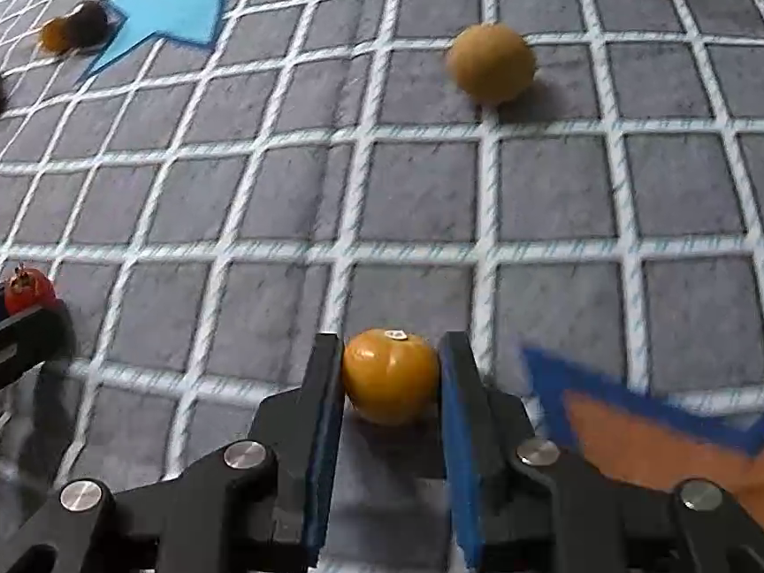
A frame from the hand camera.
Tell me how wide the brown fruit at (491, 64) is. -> 1.0 inches.
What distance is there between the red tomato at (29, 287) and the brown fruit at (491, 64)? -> 6.6 inches.
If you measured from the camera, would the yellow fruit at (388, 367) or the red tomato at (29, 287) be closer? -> The yellow fruit.
